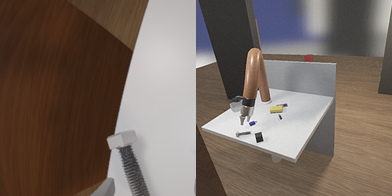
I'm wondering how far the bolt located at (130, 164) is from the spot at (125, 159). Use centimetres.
0.7 centimetres
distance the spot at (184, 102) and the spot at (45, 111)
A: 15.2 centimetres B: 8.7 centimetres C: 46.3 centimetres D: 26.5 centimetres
C
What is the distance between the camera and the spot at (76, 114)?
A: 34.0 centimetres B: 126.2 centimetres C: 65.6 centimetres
C
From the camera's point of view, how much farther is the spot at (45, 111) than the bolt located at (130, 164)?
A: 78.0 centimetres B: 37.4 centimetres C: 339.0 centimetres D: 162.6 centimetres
B
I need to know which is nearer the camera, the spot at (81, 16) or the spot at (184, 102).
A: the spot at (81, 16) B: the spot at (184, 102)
B
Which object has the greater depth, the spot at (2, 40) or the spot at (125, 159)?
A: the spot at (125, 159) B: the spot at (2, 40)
B
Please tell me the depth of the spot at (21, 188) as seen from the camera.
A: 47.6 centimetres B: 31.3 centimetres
A
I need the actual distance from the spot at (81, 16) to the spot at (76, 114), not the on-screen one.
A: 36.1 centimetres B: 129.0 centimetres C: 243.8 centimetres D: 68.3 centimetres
A
